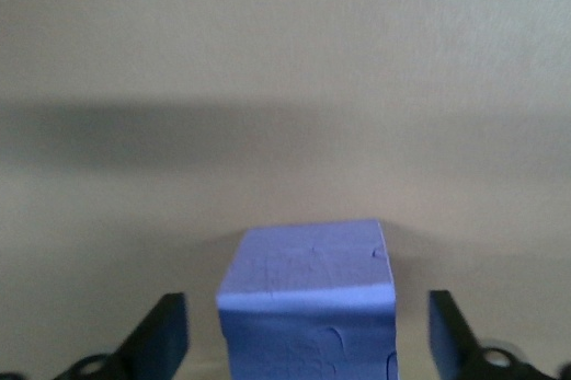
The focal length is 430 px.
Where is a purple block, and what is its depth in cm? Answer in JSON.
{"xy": [306, 296], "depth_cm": 12.5}
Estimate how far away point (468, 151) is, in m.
0.183
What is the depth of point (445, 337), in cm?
12.7
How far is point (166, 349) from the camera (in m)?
0.131
